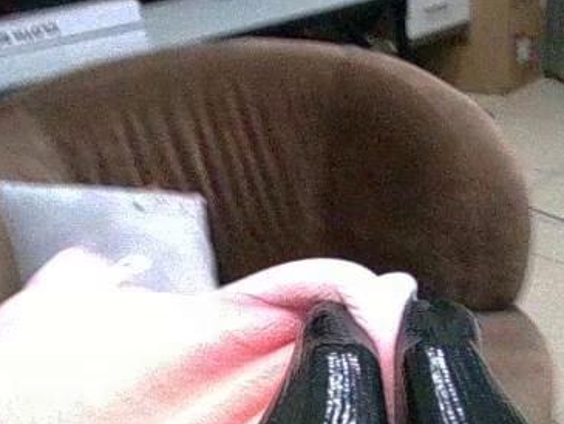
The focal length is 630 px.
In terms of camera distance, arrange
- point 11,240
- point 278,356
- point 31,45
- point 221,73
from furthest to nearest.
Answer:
point 31,45 → point 221,73 → point 11,240 → point 278,356

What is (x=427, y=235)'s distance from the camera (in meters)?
0.827

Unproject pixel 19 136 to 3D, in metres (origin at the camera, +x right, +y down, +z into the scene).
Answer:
(-0.351, -0.098, 0.882)

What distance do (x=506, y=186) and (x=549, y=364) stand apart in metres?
0.224

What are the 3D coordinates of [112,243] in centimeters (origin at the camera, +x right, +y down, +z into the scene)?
(-18.9, 3.7, 71.9)

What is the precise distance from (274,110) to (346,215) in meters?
0.185

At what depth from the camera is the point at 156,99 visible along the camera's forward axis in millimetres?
937

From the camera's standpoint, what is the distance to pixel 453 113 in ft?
2.697

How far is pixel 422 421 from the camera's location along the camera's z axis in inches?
2.57

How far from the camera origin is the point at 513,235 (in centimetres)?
77.7

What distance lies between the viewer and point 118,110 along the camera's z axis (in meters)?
0.924

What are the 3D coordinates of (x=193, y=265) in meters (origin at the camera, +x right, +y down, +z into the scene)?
(-0.101, 0.063, 0.738)

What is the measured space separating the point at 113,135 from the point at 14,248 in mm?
231

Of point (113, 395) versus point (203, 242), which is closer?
point (113, 395)

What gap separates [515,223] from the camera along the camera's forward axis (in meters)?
0.775

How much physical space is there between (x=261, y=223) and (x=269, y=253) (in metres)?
0.047

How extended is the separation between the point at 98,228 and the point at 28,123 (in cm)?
24.6

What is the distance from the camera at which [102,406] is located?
12.4 cm

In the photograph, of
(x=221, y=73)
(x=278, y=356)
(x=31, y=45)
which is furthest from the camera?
(x=31, y=45)

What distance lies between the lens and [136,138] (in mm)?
918

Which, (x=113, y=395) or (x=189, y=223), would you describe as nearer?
(x=113, y=395)

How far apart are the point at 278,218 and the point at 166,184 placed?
0.168 metres

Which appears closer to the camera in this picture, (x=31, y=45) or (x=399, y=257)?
(x=399, y=257)
